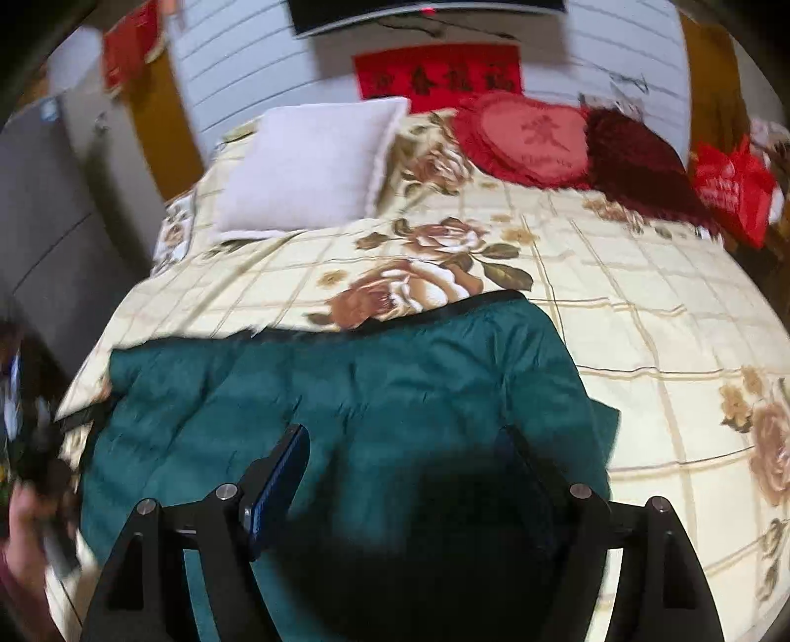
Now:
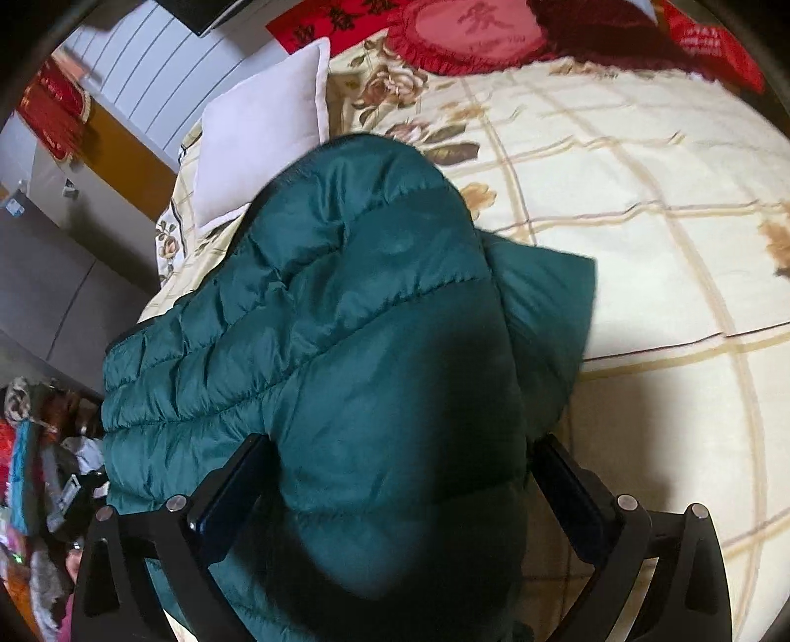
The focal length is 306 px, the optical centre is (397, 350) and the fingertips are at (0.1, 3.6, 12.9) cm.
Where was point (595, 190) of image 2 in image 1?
[615, 350]
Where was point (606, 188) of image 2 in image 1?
[623, 349]
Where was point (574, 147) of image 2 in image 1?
[606, 307]
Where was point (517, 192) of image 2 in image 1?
[562, 336]
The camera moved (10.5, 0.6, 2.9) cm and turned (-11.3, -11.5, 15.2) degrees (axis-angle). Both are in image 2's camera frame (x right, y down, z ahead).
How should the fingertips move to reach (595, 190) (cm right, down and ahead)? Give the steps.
In image 1: (615, 350)
Lens distortion: too large to triangulate
Depth ~ 15.5 cm
Right of the camera ~ 13.5 cm
Down from the camera ~ -10.9 cm
Offset = (right, down, depth) - fingertips = (13.5, -10.9, 15.5) - (0.1, 3.6, 12.9) = (13.4, -14.5, 2.6) cm
Between the fingers? no
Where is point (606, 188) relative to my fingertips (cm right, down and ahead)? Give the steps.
In image 1: (623, 349)
Lens distortion: too large to triangulate
Depth ~ 15.1 cm
Right of the camera ~ 14.3 cm
Down from the camera ~ -11.2 cm
Offset = (right, down, depth) - fingertips = (14.3, -11.2, 15.1) - (0.1, 3.6, 12.9) = (14.2, -14.8, 2.2) cm
Between the fingers? no
